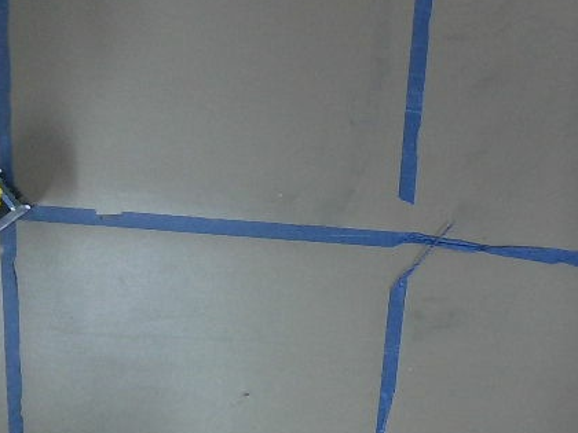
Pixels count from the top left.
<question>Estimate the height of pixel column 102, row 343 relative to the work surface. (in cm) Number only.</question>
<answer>0.0</answer>
